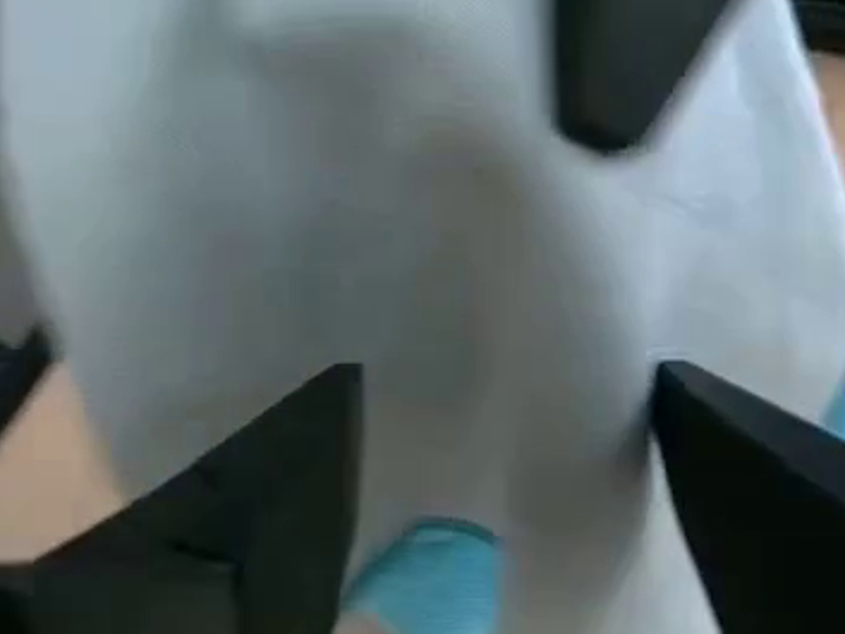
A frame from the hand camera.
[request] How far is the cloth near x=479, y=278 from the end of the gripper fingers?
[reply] 0.8 inches.
